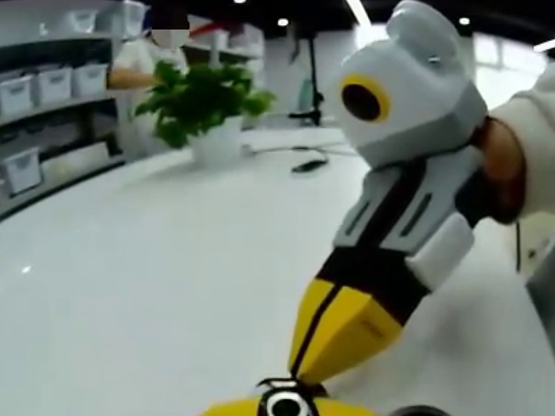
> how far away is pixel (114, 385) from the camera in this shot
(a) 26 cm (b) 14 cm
b
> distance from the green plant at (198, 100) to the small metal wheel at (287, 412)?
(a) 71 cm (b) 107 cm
a
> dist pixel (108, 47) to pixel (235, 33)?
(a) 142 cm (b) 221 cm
b
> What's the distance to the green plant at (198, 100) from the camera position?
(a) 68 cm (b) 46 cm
a
